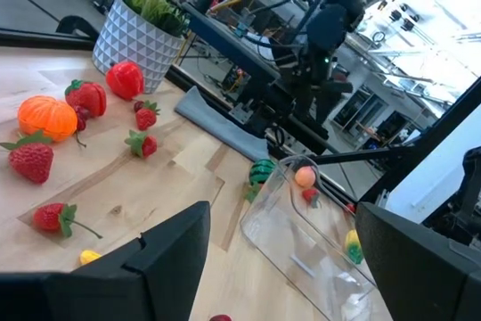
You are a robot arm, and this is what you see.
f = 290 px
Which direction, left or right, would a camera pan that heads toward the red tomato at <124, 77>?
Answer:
left
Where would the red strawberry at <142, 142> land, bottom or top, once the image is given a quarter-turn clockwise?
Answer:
top
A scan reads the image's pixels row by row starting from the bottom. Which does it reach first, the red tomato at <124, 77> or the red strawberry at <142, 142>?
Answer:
the red strawberry
